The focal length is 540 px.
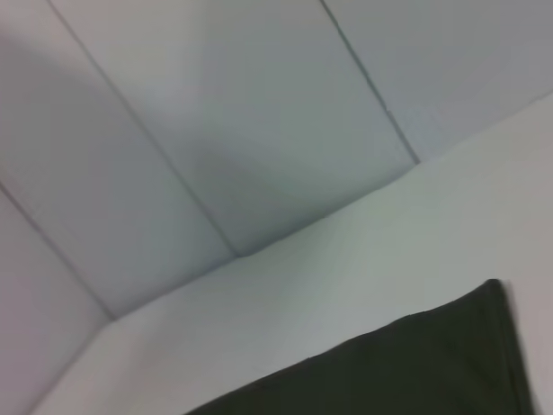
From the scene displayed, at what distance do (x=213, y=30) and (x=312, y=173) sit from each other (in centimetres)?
28.5

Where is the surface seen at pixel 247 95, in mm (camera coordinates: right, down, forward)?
(-48, -187, 914)

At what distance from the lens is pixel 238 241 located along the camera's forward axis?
105.6 cm

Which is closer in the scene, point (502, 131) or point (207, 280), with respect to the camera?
point (502, 131)

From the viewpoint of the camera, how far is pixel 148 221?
1100mm

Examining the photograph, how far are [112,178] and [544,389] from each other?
88.1 centimetres

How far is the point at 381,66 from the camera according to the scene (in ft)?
2.74

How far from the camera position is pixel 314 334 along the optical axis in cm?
64.1

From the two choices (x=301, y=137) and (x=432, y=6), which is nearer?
(x=432, y=6)

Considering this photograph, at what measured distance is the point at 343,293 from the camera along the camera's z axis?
0.69 metres

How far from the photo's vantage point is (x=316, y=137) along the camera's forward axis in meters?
0.91

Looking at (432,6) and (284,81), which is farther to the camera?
(284,81)

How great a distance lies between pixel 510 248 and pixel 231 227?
1.941 feet

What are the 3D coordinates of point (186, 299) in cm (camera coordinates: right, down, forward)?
(-17.3, 17.7, 105.6)

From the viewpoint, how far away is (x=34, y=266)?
3.817 feet

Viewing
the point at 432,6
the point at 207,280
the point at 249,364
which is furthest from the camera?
the point at 207,280

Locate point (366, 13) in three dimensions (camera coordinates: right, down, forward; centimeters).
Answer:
(13.3, -28.5, 80.6)

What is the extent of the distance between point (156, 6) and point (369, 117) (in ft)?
1.27

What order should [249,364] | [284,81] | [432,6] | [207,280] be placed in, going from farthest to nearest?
[207,280] → [284,81] → [432,6] → [249,364]

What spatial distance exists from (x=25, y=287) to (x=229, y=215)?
0.46 m

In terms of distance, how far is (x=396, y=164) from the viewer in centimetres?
89.5

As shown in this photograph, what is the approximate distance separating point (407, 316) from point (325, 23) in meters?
0.48

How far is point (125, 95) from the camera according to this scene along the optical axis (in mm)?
983
